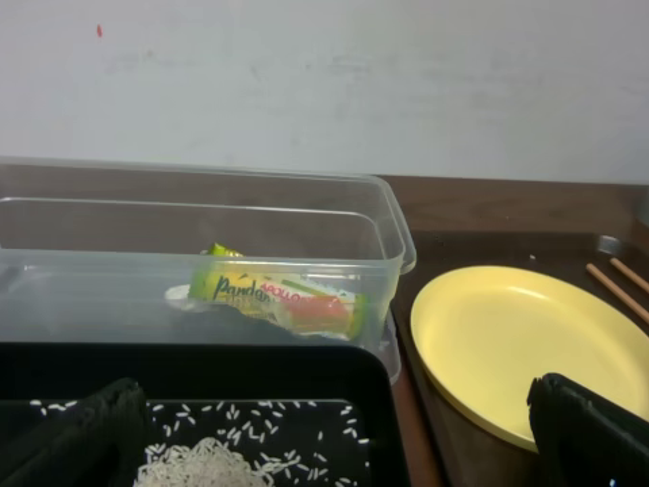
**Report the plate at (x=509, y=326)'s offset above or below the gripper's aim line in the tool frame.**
For the arm to point straight at the plate at (x=509, y=326), its up/down shift in the gripper's frame is 14.6 cm down.

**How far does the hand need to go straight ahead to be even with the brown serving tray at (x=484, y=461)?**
About 10.5 cm, forward only.

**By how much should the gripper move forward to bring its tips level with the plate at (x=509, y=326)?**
It's 22.3 cm.

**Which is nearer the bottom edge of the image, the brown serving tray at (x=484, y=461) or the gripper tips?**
The brown serving tray at (x=484, y=461) is closer to the bottom edge than the gripper tips.

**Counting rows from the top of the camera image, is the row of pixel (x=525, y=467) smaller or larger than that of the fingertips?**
The row number is larger for pixel (x=525, y=467).

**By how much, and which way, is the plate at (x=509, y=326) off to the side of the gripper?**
Something like 14.2 cm right.

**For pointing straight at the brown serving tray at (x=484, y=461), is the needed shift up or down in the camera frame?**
Go down to aim at the brown serving tray at (x=484, y=461).

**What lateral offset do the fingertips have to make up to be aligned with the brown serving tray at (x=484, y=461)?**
8.9 cm right or so.

